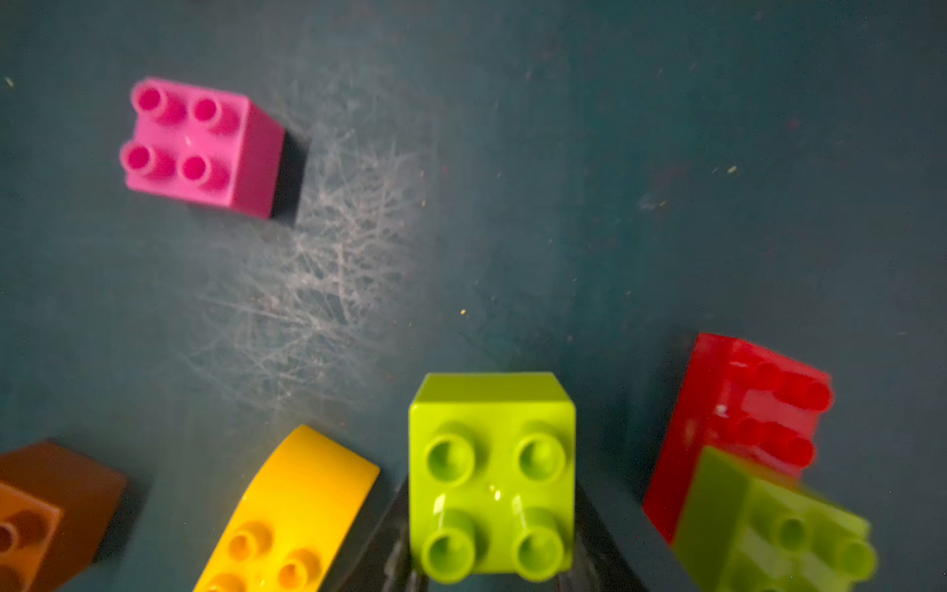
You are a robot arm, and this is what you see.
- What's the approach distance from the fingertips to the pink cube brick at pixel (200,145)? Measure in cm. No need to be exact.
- 5cm
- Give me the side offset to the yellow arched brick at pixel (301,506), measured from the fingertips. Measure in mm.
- 55mm to the left
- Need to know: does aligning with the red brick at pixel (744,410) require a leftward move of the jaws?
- No
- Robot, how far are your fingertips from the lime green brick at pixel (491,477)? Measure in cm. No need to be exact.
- 3cm
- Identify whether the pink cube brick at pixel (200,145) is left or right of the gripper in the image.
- Left
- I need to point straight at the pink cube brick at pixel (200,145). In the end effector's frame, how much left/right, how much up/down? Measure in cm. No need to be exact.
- 9cm to the left and 8cm up
